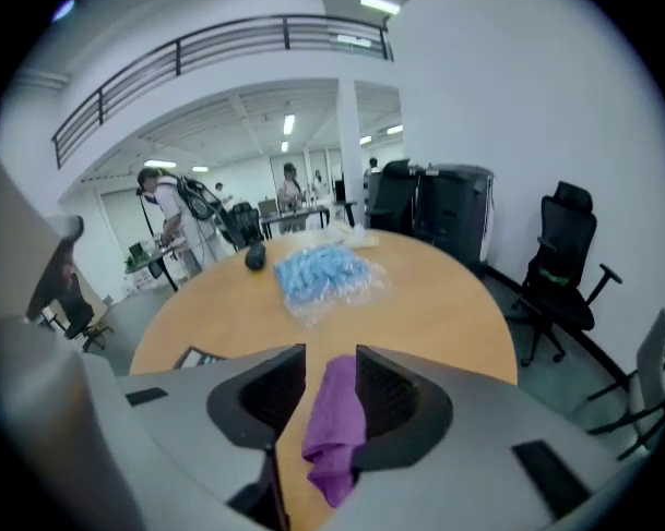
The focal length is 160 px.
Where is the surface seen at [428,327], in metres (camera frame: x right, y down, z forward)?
(0.183, 0.118, 0.276)

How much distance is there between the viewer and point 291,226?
96.54 inches

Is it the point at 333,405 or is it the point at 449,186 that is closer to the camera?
the point at 333,405

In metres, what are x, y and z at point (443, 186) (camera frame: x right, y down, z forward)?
(0.832, -0.588, 1.027)

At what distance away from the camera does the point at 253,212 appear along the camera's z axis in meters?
2.58

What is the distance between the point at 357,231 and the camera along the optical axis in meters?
0.63

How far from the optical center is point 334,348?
0.27 metres

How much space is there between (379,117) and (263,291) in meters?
5.04

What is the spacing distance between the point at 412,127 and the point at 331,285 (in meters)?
2.65

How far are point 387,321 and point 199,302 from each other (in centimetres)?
52.8

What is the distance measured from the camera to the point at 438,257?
479 millimetres

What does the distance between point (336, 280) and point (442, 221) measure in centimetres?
119.8

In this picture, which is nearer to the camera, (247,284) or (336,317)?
(336,317)

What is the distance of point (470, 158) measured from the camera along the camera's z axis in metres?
1.23

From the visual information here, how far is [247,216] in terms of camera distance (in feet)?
8.39

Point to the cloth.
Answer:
[337, 426]

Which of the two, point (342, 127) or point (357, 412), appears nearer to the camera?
point (357, 412)

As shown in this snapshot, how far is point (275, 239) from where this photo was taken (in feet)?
2.64
